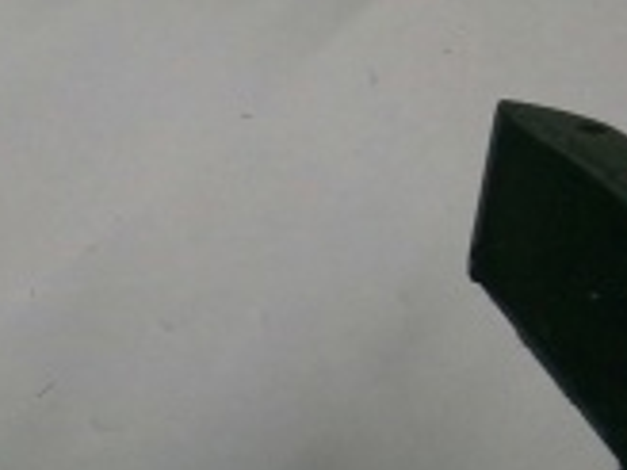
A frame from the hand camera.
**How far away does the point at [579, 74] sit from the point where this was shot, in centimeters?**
19.7 cm

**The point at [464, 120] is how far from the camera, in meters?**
0.192 m

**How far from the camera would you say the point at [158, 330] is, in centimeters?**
16.4 cm

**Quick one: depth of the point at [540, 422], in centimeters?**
14.9 cm

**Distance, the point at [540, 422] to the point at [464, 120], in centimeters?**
7.1 cm

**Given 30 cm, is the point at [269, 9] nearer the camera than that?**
Yep

